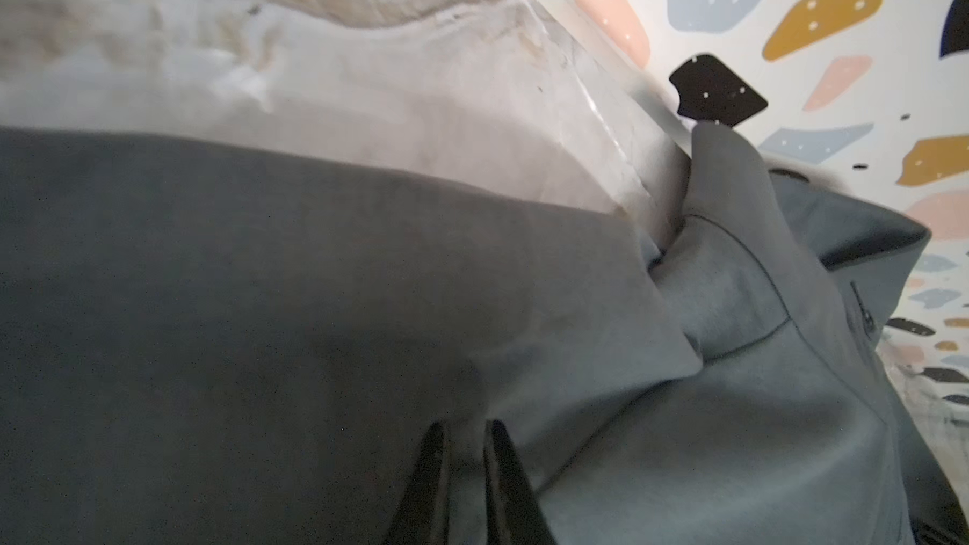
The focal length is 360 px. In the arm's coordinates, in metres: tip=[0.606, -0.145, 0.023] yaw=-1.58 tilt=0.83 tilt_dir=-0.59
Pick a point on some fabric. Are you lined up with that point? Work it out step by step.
Fabric: at (703, 418)
Spot straight below the gripper: (462, 450)
Offset right in the picture ≈ 0.081 m
Offset up in the picture ≈ 0.001 m
Picture right, in the arm's axes = (cos(yaw), sin(yaw)) = (cos(-1.58), sin(-1.58)) = (-0.009, -1.000)
Picture up, in the arm's axes = (-sin(yaw), cos(yaw)) = (1.000, -0.009)
Move = offset right × picture right + offset up × picture up = 0.081 × (-0.009, -1.000) + 0.001 × (1.000, -0.009) = (0.000, -0.081) m
Target = tip + move = (0.606, -0.145) + (0.000, -0.081) = (0.606, -0.226) m
Length of the move = √(0.000² + (-0.081)²) = 0.081 m
Lined up (within 0.02 m)? 0.081 ≥ 0.02, so no
